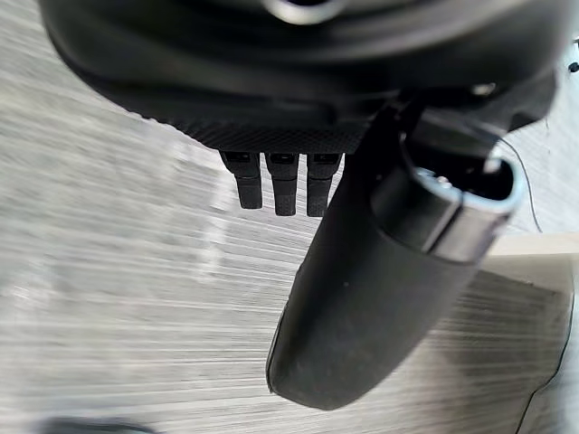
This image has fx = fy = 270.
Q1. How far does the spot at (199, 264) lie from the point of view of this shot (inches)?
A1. About 22.8 in.

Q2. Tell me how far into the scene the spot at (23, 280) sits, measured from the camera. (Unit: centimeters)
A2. About 43.7 cm.

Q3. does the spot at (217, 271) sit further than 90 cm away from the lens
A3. Nope.

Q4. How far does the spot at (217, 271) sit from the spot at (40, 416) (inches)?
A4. About 14.7 in.

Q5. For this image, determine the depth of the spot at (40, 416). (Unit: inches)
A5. About 17.1 in.

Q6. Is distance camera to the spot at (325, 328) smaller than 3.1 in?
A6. Yep.

